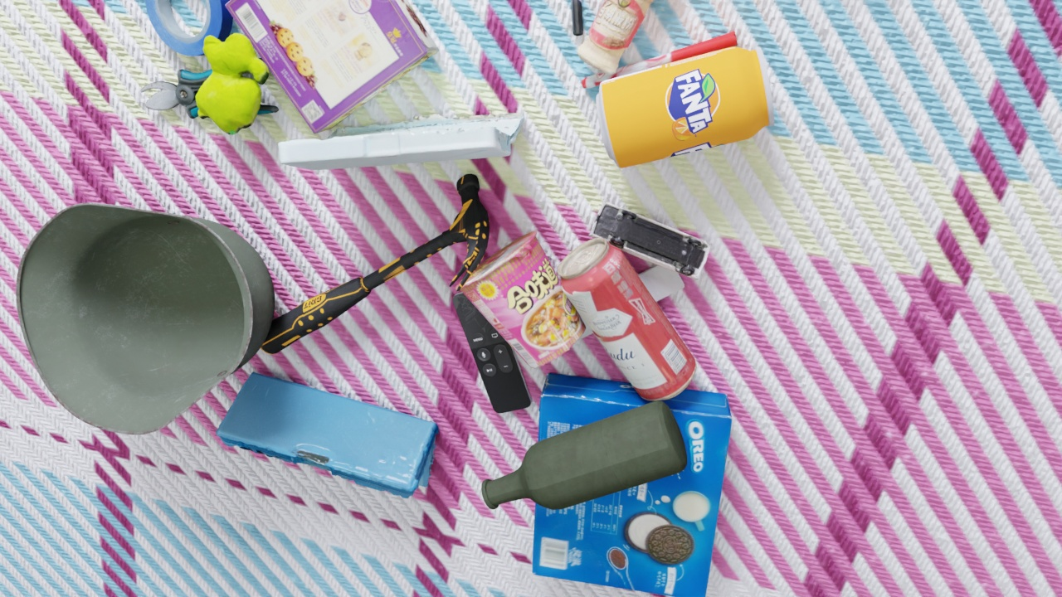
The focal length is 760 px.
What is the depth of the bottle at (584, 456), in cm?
75.7
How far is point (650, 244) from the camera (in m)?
0.717
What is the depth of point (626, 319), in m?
0.706
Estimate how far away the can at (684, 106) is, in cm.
66.6
